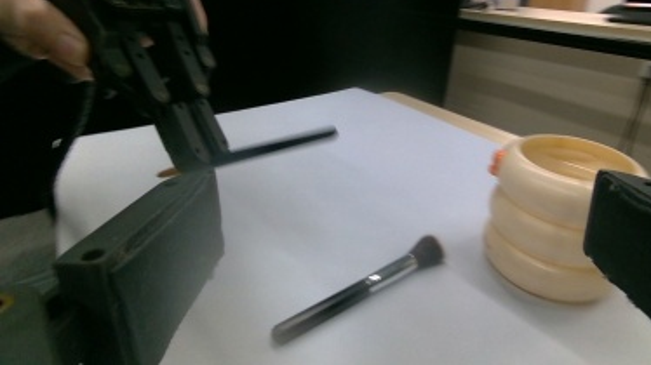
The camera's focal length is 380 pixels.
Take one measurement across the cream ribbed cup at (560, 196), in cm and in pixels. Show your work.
Real span ≈ 12.8 cm
Edge pixels: (529, 291), (580, 137)
Span in the image = sqrt((580 - 529)^2 + (291 - 137)^2) = 162 px
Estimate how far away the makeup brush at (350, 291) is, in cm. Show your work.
Real span ≈ 14.3 cm
Edge pixels: (272, 332), (441, 245)
Span in the image = sqrt((441 - 272)^2 + (332 - 245)^2) = 190 px
Depth = focal length * real span / span in the image = 380 * 14.3 / 190 = 28.6 cm
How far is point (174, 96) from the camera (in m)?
0.23
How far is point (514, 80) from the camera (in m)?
1.62
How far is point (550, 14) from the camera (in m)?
1.59
